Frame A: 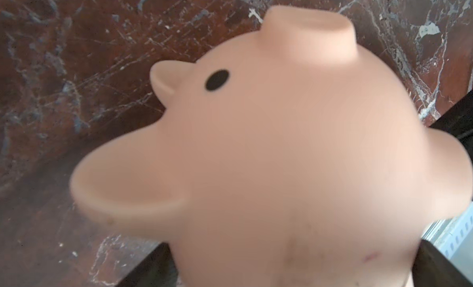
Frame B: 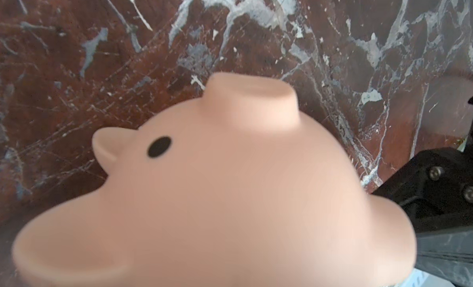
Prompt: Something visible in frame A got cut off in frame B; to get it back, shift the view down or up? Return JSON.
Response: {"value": "down"}

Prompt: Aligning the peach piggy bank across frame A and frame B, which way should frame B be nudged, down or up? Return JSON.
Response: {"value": "up"}

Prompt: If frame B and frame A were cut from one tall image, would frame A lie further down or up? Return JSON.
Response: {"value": "down"}

